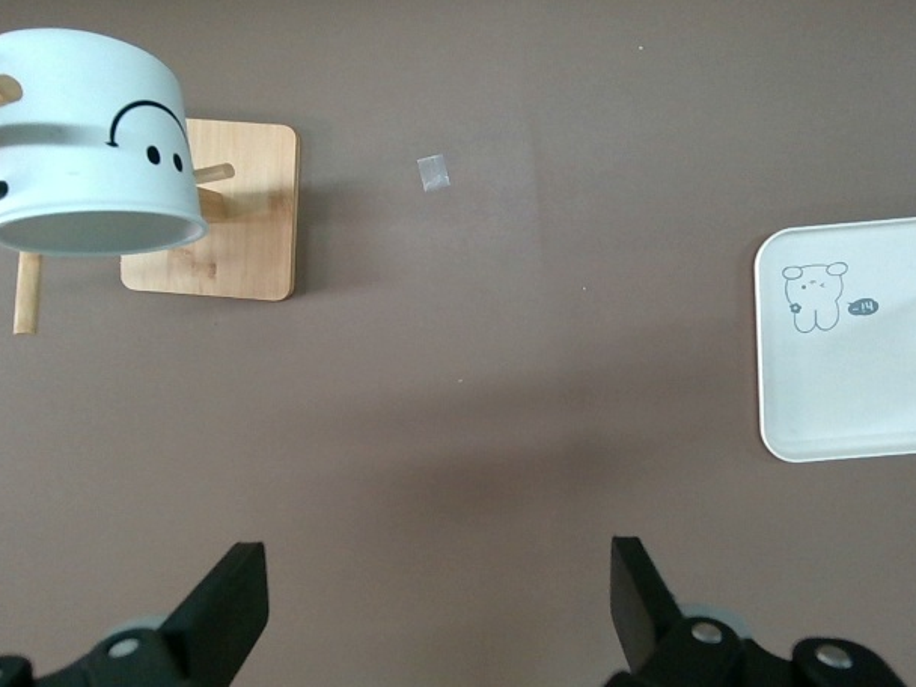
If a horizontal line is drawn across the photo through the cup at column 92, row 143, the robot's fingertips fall below it.
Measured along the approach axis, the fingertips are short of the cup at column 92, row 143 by 10.6 cm.
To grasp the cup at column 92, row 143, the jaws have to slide left.
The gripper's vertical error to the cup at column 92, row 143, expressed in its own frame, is 13.7 cm up.
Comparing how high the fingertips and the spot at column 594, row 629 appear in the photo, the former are higher.
